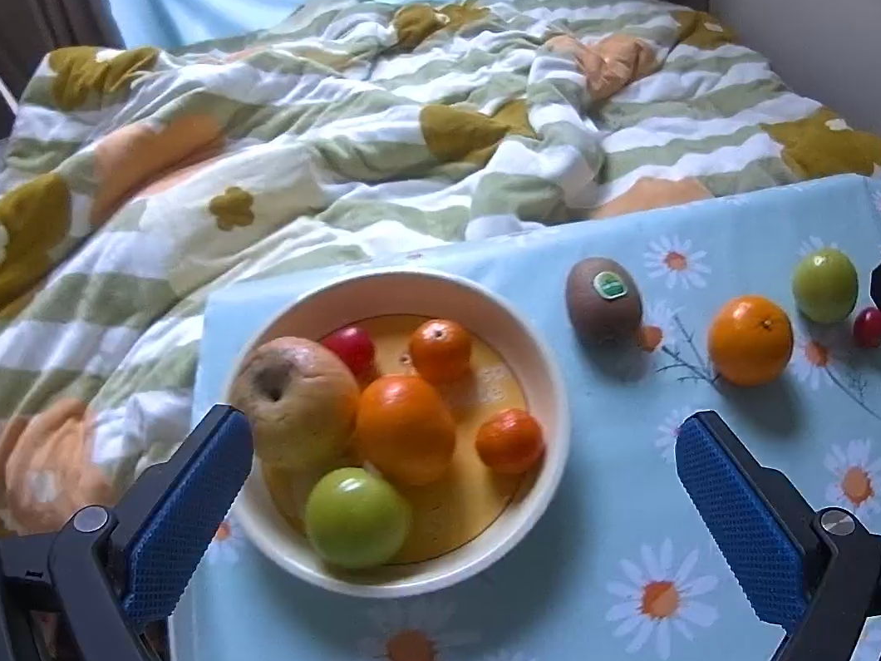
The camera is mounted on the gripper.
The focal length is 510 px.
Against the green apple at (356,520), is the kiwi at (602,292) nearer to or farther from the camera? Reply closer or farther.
farther
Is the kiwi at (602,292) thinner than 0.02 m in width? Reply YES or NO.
NO
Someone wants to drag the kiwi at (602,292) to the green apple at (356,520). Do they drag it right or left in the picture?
left
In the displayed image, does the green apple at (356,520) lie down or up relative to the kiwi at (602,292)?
down
